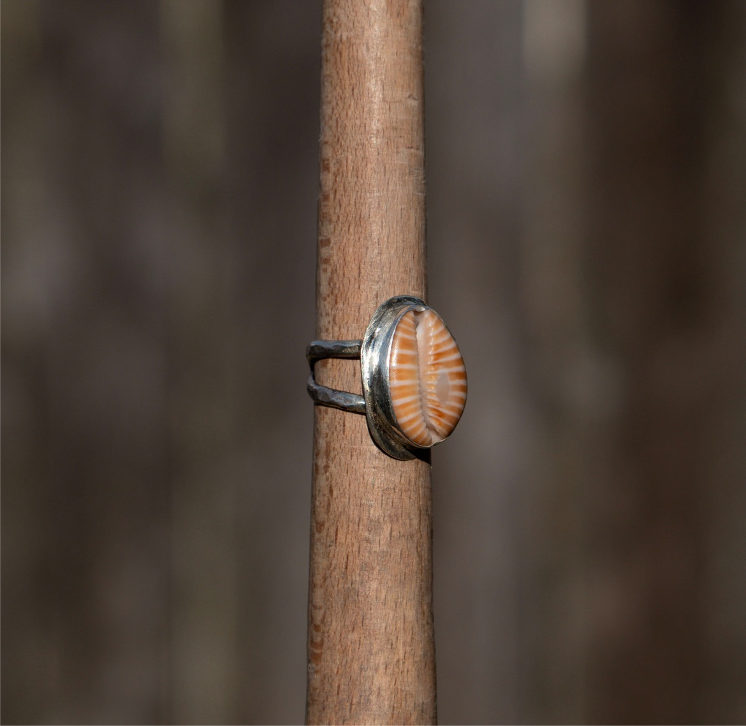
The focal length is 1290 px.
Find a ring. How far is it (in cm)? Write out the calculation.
Pixel: (400, 377)
Opposite edges: (373, 315), (430, 447)
Size in the image = √((430 − 373)² + (447 − 315)²) = 144 px
Real size ≈ 2.4 cm
Distance = focal length × real size ÷ size in the image = 1290 × 2.4 ÷ 144 = 21.5 cm
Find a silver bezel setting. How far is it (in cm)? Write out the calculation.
Pixel: (372, 378)
Opposite edges: (379, 306), (383, 452)
Size in the image = √((383 − 379)² + (452 − 306)²) = 146 px
Real size ≈ 2.4 cm
Distance = focal length × real size ÷ size in the image = 1290 × 2.4 ÷ 146 = 21.2 cm
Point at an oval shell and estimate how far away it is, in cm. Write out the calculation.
Pixel: (426, 378)
Opposite edges: (420, 311), (432, 445)
Size in the image = √((432 − 420)² + (445 − 311)²) = 135 px
Real size ≈ 2.2 cm
Distance = focal length × real size ÷ size in the image = 1290 × 2.2 ÷ 135 = 21.0 cm
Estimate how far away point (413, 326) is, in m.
0.211
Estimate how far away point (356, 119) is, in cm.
21.7
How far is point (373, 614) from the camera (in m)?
0.214
